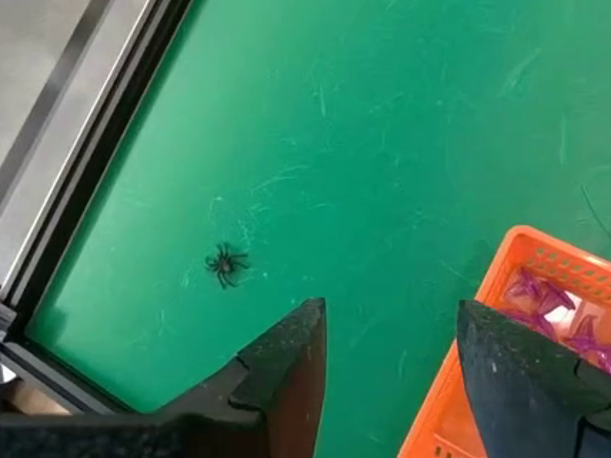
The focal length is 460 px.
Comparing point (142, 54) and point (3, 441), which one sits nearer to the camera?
point (3, 441)

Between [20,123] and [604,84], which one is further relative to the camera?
[20,123]

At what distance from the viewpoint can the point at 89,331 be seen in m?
0.386

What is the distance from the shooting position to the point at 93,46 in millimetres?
1506

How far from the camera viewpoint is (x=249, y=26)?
37.9 cm

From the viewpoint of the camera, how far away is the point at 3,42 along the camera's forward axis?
162.0 centimetres

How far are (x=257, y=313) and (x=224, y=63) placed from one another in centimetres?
20.1

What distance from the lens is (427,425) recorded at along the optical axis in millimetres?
256

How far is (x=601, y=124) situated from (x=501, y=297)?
13.1 centimetres

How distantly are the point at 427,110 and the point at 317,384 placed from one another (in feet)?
0.895

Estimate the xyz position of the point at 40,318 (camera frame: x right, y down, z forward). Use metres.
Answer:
(-0.218, 0.075, 0.402)

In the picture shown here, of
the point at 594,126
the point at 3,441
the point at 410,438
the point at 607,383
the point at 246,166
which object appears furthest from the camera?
the point at 246,166

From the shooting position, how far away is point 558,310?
27.3 cm

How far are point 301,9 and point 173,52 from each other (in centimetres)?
11.4

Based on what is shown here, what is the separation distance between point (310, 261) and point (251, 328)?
6.5cm

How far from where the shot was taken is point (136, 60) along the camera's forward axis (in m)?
0.395

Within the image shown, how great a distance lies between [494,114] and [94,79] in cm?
145.5

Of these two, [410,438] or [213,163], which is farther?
[213,163]

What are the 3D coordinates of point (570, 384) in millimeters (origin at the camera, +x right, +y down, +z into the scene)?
(38, 22, 62)

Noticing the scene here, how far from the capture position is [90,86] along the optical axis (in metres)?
1.488

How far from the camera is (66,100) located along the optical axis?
1.508m

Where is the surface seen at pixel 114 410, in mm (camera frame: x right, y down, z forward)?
(-141, 135, 355)

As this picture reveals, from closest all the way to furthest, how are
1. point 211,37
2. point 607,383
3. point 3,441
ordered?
point 3,441
point 607,383
point 211,37
